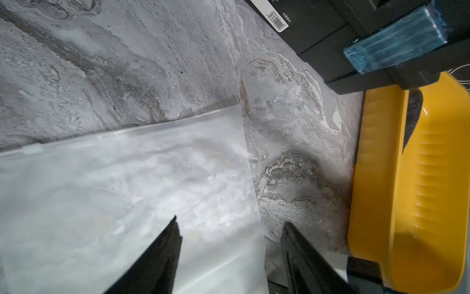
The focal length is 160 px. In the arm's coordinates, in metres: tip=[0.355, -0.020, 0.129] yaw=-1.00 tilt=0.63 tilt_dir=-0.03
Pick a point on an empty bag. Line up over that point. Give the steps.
Empty bag: at (127, 191)
Spot straight below the gripper: (196, 186)
Offset right in the image ≈ -0.073 m
Offset up in the image ≈ 0.001 m
Image right, in the arm's axes = (cos(yaw), sin(yaw)) = (cos(-1.00), sin(-1.00)) = (0.540, -0.841)
Image up, in the arm's axes = (-sin(yaw), cos(yaw)) = (0.841, 0.540)
Move = offset right * image right + offset up * image up = -0.073 * (0.540, -0.841) + 0.001 * (0.841, 0.540) = (-0.039, 0.062) m
Goal = tip + move = (0.355, -0.020) + (-0.039, 0.062) = (0.316, 0.042) m
Distance to move = sqrt((-0.039)^2 + 0.062^2) = 0.073 m
Lined up to begin with (within 0.02 m)? 0.073 >= 0.02, so no
